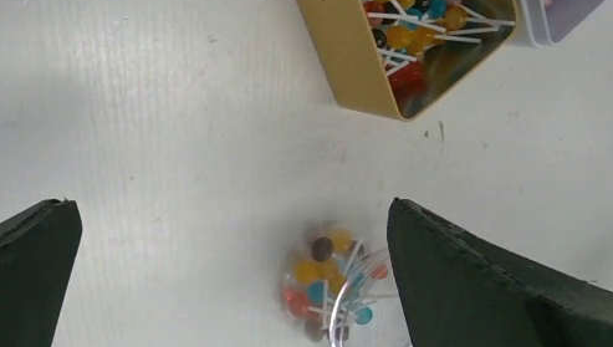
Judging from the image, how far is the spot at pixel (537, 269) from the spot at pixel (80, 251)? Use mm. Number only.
223
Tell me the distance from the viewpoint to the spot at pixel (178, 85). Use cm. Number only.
27
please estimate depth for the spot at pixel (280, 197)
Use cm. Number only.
33
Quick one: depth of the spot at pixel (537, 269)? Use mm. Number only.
101
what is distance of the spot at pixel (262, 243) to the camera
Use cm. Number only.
33
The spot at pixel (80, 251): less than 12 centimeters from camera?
no
